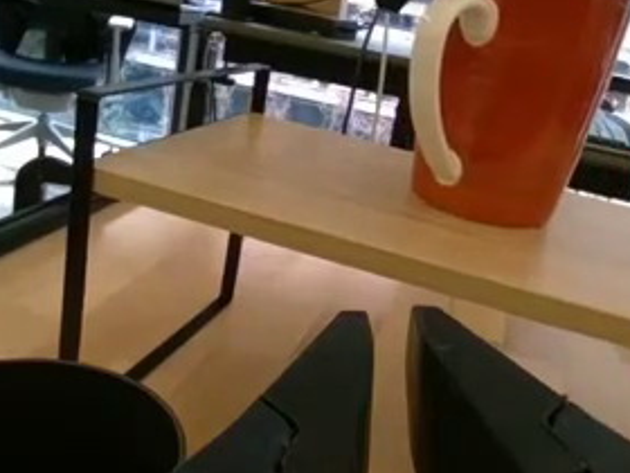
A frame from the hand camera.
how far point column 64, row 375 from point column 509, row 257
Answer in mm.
The distance from point column 64, row 375 to point column 509, row 257 is 193 mm.
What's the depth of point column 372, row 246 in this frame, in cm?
Relative to the camera, point column 372, row 246 sits at a depth of 30.2 cm.
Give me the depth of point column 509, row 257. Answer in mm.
From the viewpoint of this photo, point column 509, row 257 is 317 mm away.
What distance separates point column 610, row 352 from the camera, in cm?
From the lens, point column 610, row 352 is about 59.9 cm away.
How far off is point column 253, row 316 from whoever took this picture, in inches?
The estimated depth of point column 253, row 316 from the camera is 21.6 in.
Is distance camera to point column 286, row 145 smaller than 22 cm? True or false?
False.
